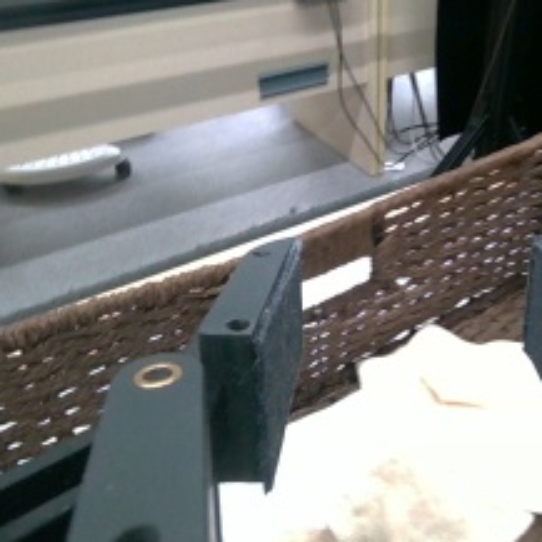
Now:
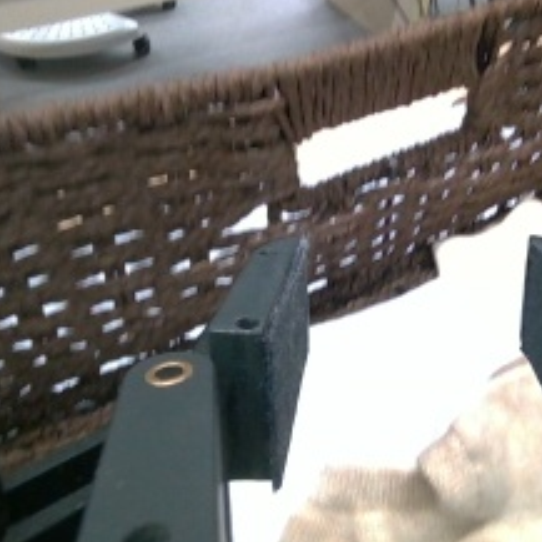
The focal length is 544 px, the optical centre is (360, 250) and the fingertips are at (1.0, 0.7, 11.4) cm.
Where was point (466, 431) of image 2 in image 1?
[353, 496]
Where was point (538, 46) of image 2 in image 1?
[416, 223]
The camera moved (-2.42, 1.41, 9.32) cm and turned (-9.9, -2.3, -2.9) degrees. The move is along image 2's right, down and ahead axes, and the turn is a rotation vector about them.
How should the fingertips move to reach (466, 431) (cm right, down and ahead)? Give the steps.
Same point in image 1: (353, 496)
Lens distortion: small
Without the rotation = (353, 496) rotated by (9.9, 2.3, 2.9) degrees = (365, 390)
Shift in x = 365 − 466 = -101 px
Pixels from centre = 365 − 360 = 5 px
Depth = (focal length × move right − pixels from centre × move ahead) / shift = (544 × (-2.42) − 5 × 9.32) / (-101) = (-1316.48 − 46.6) / (-101) = -1363.08 / (-101) = 13.5 cm
Right of the camera = (x − centre x) × depth / focal length = (466 − 360) × 13.5 / 544 = 2.6 cm
Down from the camera = (y − centre y) × depth / focal length = (431 − 250) × 13.5 / 544 = 4.5 cm
Offset = (right, down, depth) − fingertips = (2.6, 4.5, 13.5) − (1.0, 0.7, 11.4) = (1.6, 3.8, 2.1) cm
Would closing now pinch that exact spot? no
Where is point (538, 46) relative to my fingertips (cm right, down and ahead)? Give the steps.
Same point in image 1: (416, 223)
Lens distortion: small
Without the rotation = (416, 223) rotated by (9.9, 2.3, 2.9) degrees = (444, 130)
Shift in x = 444 − 538 = -94 px
Pixels from centre = 444 − 360 = 84 px
Depth = (focal length × move right − pixels from centre × move ahead) / shift = (544 × (-2.42) − 84 × 9.32) / (-94) = (-1316.48 − 782.88) / (-94) = -2099.36 / (-94) = 22.3 cm
Right of the camera = (x − centre x) × depth / focal length = (538 − 360) × 22.3 / 544 = 7.3 cm
Down from the camera = (y − centre y) × depth / focal length = (46 − 250) × 22.3 / 544 = -8.4 cm
Offset = (right, down, depth) − fingertips = (7.3, -8.4, 22.3) − (1.0, 0.7, 11.4) = (6.3, -9.1, 10.9) cm
Would closing now pinch that exact spot? no
